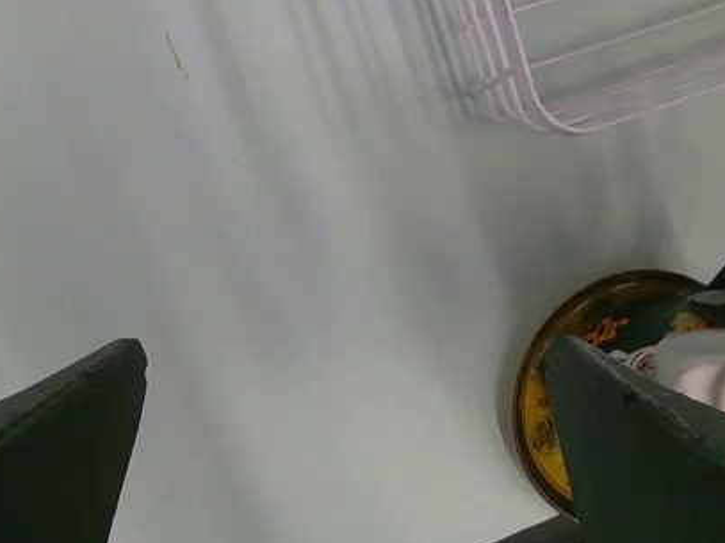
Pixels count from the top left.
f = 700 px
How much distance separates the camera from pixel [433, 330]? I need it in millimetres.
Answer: 387
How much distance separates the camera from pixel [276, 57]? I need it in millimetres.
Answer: 361
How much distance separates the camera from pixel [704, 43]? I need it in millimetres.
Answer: 398
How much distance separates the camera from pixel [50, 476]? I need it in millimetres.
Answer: 104
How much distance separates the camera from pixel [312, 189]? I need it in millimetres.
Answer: 370
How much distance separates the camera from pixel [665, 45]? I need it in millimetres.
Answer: 394
